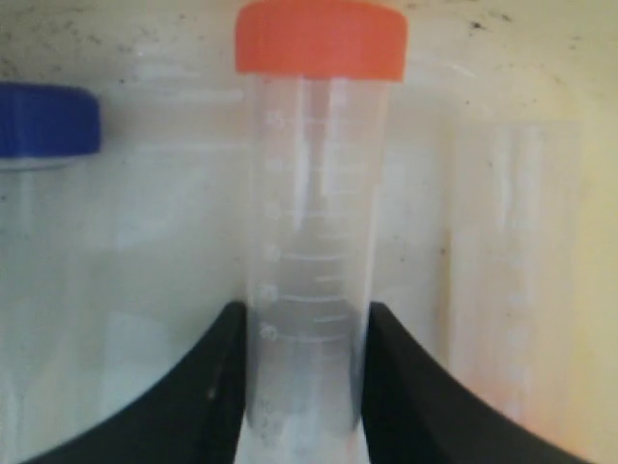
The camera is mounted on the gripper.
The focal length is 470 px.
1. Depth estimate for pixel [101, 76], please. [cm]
The range from the camera to pixel [101, 76] is 10.3 cm.
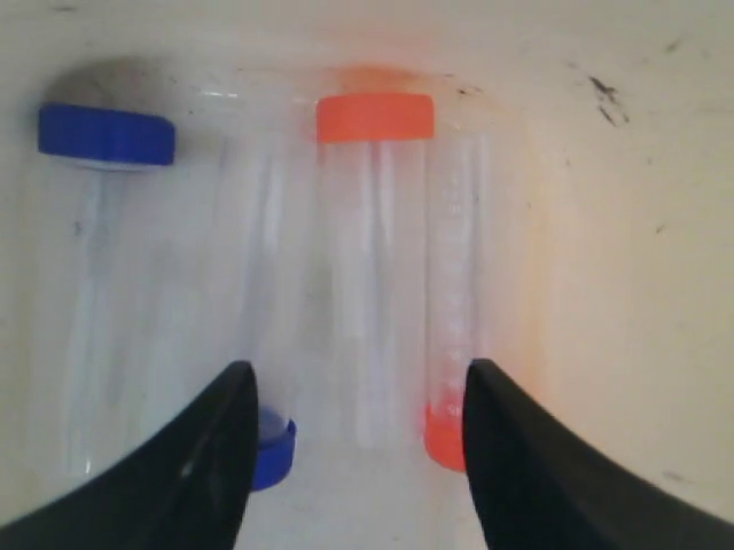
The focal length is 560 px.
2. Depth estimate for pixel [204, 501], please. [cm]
The range from the camera to pixel [204, 501] is 8.2 cm.
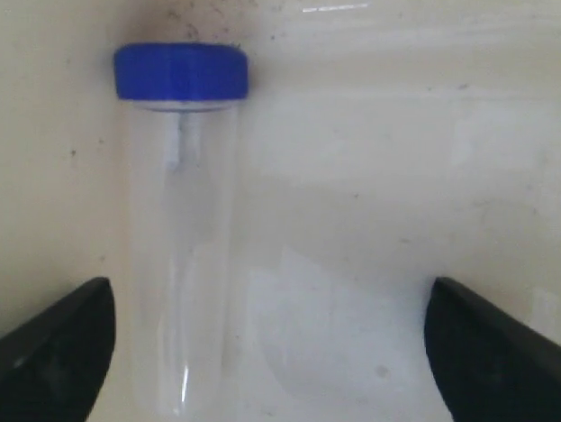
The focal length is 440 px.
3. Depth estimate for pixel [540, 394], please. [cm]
The range from the camera to pixel [540, 394] is 7.8 cm.
